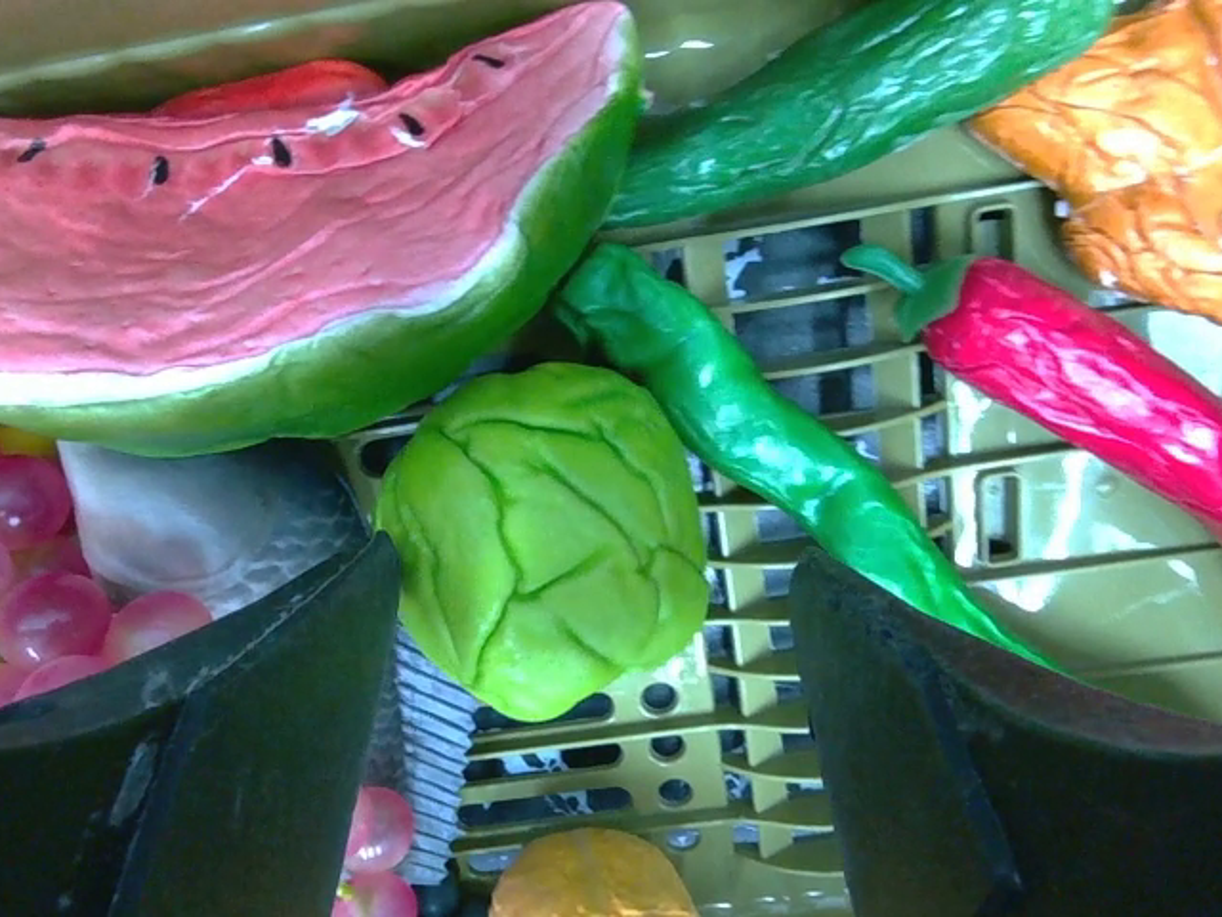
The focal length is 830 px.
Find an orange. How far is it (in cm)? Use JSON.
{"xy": [596, 879], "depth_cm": 20.0}
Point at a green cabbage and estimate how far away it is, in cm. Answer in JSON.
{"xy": [541, 535], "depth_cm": 14.0}
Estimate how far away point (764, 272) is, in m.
0.190
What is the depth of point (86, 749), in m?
0.064
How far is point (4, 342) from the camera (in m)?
0.114
